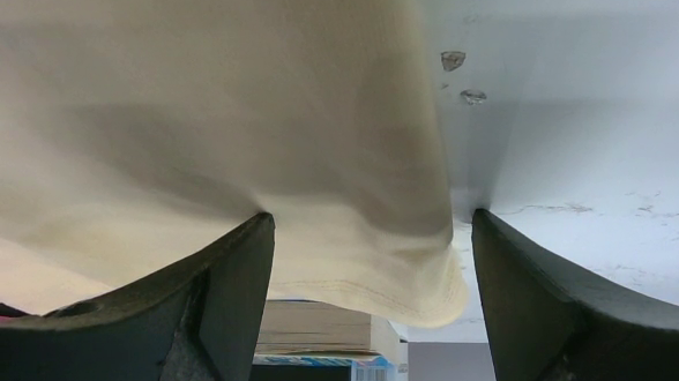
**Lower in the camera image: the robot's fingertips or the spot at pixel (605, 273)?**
the spot at pixel (605, 273)

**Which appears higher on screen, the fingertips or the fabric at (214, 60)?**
the fabric at (214, 60)

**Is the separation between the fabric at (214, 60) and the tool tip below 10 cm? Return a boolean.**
true

